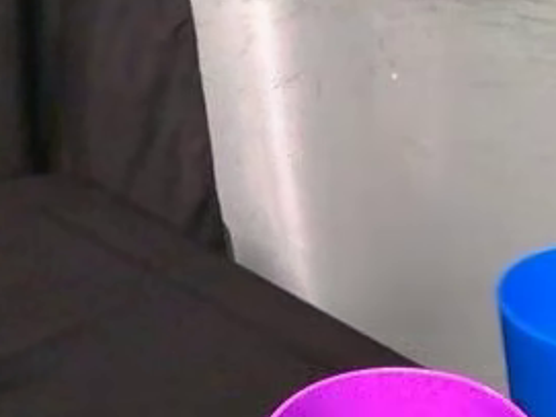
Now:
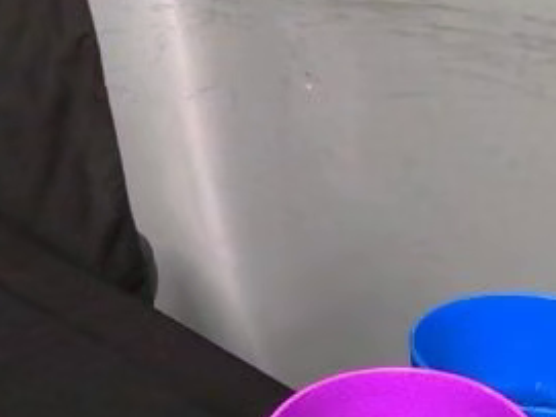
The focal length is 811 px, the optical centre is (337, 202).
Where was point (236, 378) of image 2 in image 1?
[331, 335]
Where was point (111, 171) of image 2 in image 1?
[201, 152]
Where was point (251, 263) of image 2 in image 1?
[325, 250]
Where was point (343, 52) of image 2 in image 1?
[431, 43]
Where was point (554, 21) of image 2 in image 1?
out of view
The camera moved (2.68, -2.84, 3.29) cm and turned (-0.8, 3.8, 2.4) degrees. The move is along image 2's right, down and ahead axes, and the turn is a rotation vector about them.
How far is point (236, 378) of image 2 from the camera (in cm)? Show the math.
In image 1: (331, 335)
Lens distortion: small
Corrected for the turn = (331, 335) rotated by (0.8, -3.8, -2.4) degrees = (283, 325)
Shift in y = 325 − 378 = -53 px
Pixels from centre = 325 − 202 = 123 px
Depth = (focal length × move down − pixels from centre × move ahead) / shift = (811 × (-2.84) − 123 × 3.29) / (-53) = (-2303.24 − 404.67) / (-53) = -2707.91 / (-53) = 51.1 cm
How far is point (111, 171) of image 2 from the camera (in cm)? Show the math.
In image 1: (201, 152)
Lens distortion: small
Corrected for the turn = (201, 152) rotated by (0.8, -3.8, -2.4) degrees = (143, 147)
Shift in x = 143 − 111 = 32 px
Pixels from centre = 143 − 337 = -194 px
Depth = (focal length × move right − pixels from centre × move ahead) / shift = (811 × 2.68 − (-194) × 3.29) / 32 = (2173.48 − (-638.26)) / 32 = 2811.74 / 32 = 87.9 cm
